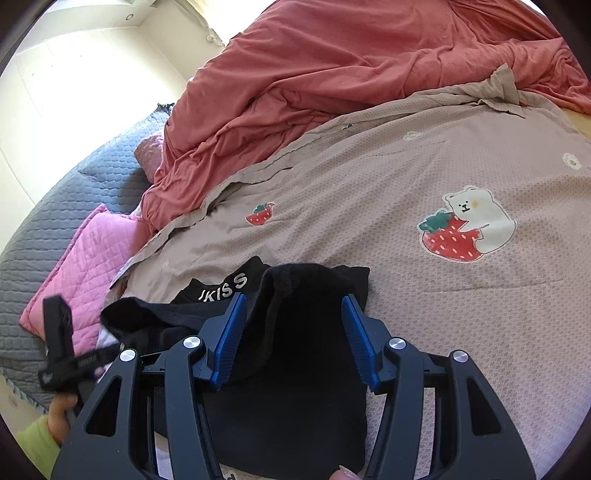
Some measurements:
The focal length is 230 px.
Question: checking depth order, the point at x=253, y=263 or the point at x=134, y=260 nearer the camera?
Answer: Closer: the point at x=253, y=263

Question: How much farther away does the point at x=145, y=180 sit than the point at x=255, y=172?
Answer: Roughly 595 mm farther from the camera.

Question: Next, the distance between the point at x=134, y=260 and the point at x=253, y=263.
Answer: Approximately 485 mm.

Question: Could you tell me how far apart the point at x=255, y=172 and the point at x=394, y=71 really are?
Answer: It comes to 370 mm.

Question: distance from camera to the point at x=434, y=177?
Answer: Close to 216 mm.

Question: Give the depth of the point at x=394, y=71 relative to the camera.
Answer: That's 311 mm.

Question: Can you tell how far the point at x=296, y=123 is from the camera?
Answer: I'd estimate 480 mm.

